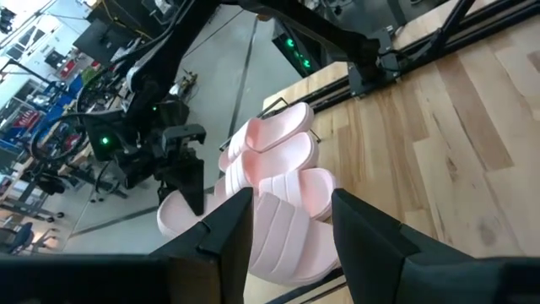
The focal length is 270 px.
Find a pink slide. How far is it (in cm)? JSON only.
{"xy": [261, 134], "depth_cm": 59.1}
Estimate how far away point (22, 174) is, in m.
3.879
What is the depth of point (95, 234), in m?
3.784
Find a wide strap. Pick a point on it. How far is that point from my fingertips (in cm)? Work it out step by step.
Where the fingertips would meet: pixel (297, 201), depth ≈ 11.0 cm
Wide strap: pixel (282, 219), depth ≈ 36.9 cm
Ahead = object depth - fingertip depth = 36.9 - 11.0 = 25.9 cm
Right of the fingertips ≈ 0.4 cm
Down from the fingertips ≈ 6.9 cm
Total distance = √(ahead² + right² + down²) = √(25.9² + 0.4² + 6.9²) = 26.8 cm
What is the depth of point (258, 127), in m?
0.603
